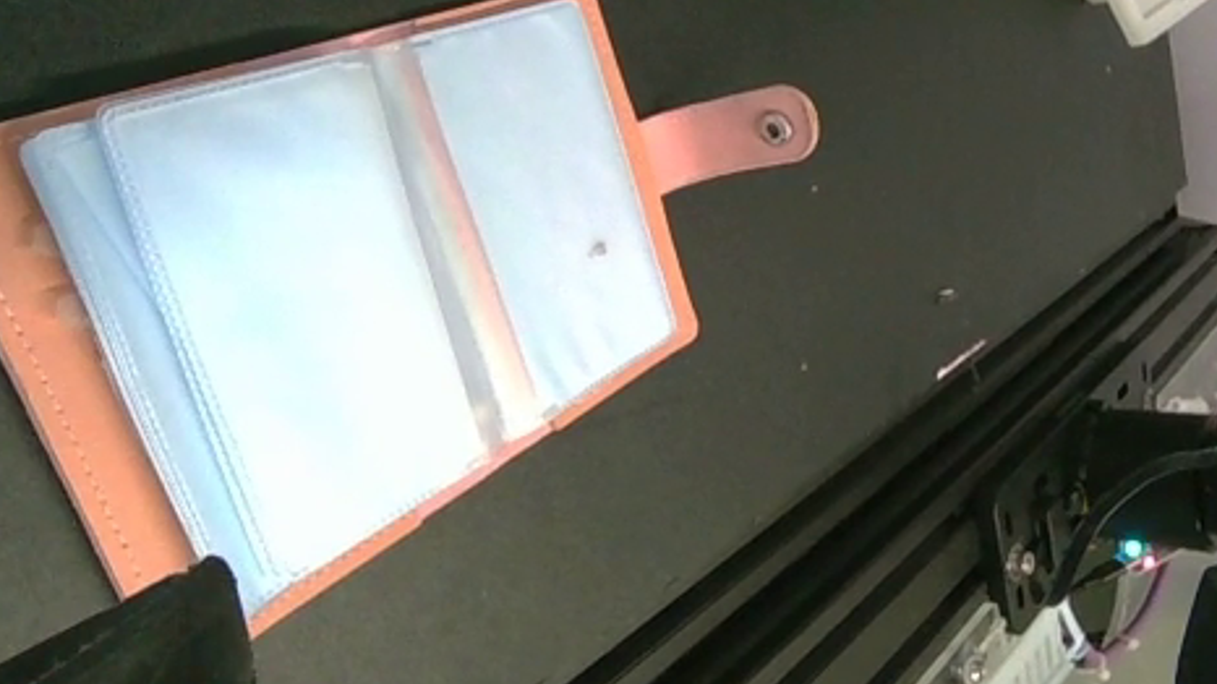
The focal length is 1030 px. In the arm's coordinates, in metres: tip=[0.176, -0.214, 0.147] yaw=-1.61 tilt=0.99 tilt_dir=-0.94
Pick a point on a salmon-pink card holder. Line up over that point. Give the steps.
Salmon-pink card holder: at (317, 322)
Going straight down, the gripper lands at: (152, 506)
Gap right in the picture ≈ 0.028 m
Gap up in the picture ≈ 0.034 m
Picture right, in the arm's axes = (cos(yaw), sin(yaw)) = (cos(-1.61), sin(-1.61)) = (-0.039, -0.999)
Picture up, in the arm's axes = (-sin(yaw), cos(yaw)) = (0.999, -0.039)
Move = gap right × picture right + gap up × picture up = 0.028 × (-0.039, -0.999) + 0.034 × (0.999, -0.039) = (0.033, -0.029) m
Target = tip + move = (0.176, -0.214) + (0.033, -0.029) = (0.209, -0.243) m
Distance to move = √(0.033² + (-0.029)²) = 0.044 m
Lined up before the move (within 0.02 m)? 0.044 ≥ 0.02, so no
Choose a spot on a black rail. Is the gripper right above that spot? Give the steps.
Black rail: at (915, 502)
Going straight down, the gripper lands at: (152, 506)
Gap right in the picture ≈ 0.285 m
Gap up in the picture ≈ -0.025 m
Picture right, in the arm's axes = (cos(yaw), sin(yaw)) = (cos(-1.61), sin(-1.61)) = (-0.039, -0.999)
Picture up, in the arm's axes = (-sin(yaw), cos(yaw)) = (0.999, -0.039)
Move = gap right × picture right + gap up × picture up = 0.285 × (-0.039, -0.999) + (-0.025) × (0.999, -0.039) = (-0.036, -0.284) m
Target = tip + move = (0.176, -0.214) + (-0.036, -0.284) = (0.140, -0.498) m
Distance to move = √((-0.036)² + (-0.284)²) = 0.286 m
Lined up (within 0.02 m)? 0.286 ≥ 0.02, so no
